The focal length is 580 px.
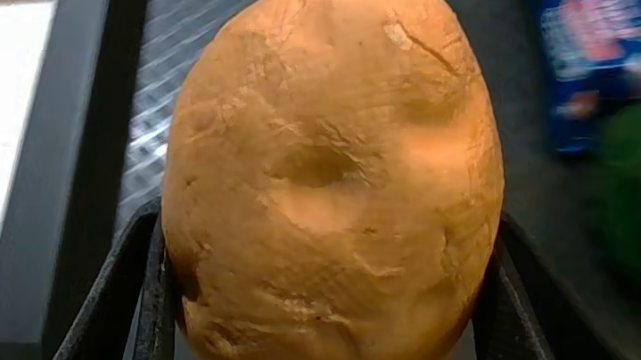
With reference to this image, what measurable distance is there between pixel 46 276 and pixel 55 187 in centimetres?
4.1

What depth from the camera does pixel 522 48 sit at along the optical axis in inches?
12.02

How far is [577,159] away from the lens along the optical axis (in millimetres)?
277

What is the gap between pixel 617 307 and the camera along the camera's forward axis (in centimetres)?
24.4

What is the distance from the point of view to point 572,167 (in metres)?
0.275

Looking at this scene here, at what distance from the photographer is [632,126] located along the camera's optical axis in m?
0.235

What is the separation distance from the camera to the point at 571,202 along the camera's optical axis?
26.6 centimetres

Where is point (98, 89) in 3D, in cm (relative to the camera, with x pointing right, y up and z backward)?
(-10.6, 4.3, -27.1)

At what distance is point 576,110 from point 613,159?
3.5 centimetres

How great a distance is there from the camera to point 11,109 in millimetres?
287

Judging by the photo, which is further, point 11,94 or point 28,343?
point 11,94

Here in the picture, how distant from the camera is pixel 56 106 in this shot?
0.851ft

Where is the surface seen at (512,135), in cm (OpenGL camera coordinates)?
(9.0, 2.0, -28.2)

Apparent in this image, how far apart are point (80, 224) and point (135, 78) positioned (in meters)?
0.087

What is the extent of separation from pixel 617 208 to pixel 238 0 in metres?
0.214

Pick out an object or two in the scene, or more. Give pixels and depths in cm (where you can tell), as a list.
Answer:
- blue snack packet (593, 33): 26.7 cm
- black mesh tray (58, 175)

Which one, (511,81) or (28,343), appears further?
(511,81)
